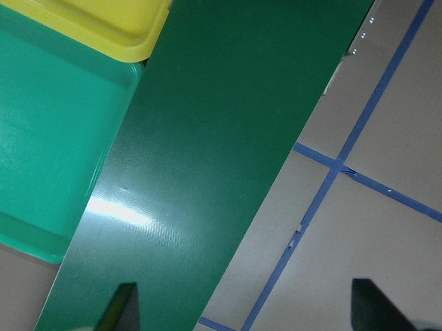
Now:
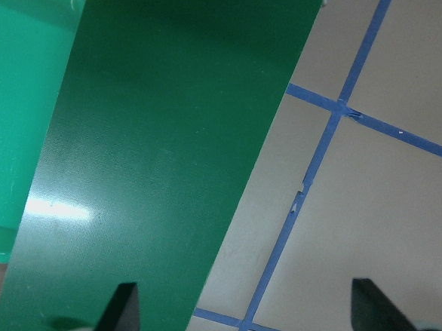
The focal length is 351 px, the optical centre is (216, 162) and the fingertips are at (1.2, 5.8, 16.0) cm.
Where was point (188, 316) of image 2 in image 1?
[195, 319]
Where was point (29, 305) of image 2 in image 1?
[73, 301]
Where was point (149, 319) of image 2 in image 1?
[162, 319]
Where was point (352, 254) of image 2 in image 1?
[339, 288]
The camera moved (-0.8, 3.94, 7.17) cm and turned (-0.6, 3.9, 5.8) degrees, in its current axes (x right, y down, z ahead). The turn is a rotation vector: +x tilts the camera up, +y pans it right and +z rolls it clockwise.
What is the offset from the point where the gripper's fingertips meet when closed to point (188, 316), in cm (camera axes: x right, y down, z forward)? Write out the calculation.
Match in image 1: (195, 319)
Lens distortion: small
Corrected for the turn = (195, 319) rotated by (0.6, -3.9, -5.8) degrees = (187, 318)
Disparity in y = 318 − 316 = 2 px, too small to triangulate
Estimated depth ≈ 28.6 cm
Right of the camera = (x − centre x) × depth / focal length = (188 − 216) × 28.6 / 351 = -2.3 cm
Down from the camera = (y − centre y) × depth / focal length = (316 − 162) × 28.6 / 351 = 12.5 cm
From the fingertips = (right, down, depth) − fingertips = (-2.3, 12.5, 28.6) − (1.2, 5.8, 16.0) = (-3.5, 6.7, 12.6) cm
If I closed now, would that point be between the fingertips? no
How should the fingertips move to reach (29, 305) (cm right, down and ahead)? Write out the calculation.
Match in image 1: (73, 301)
Lens distortion: small
Corrected for the turn = (73, 301) rotated by (0.6, -3.9, -5.8) degrees = (60, 316)
Disparity in x = 60 − 29 = 31 px
Pixels from centre = 60 − 216 = -156 px
Depth = (focal length × move right − pixels from centre × move ahead) / disparity = (351 × (-0.8) − (-156) × 7.17) / 31 = (-280.8 − (-1118.52)) / 31 = 837.72 / 31 = 27.0 cm
Right of the camera = (x − centre x) × depth / focal length = (29 − 216) × 27.0 / 351 = -14.4 cm
Down from the camera = (y − centre y) × depth / focal length = (305 − 162) × 27.0 / 351 = 11.0 cm
From the fingertips = (right, down, depth) − fingertips = (-14.4, 11.0, 27.0) − (1.2, 5.8, 16.0) = (-15.6, 5.2, 11.0) cm
If I closed now, would that point be between the fingertips? no
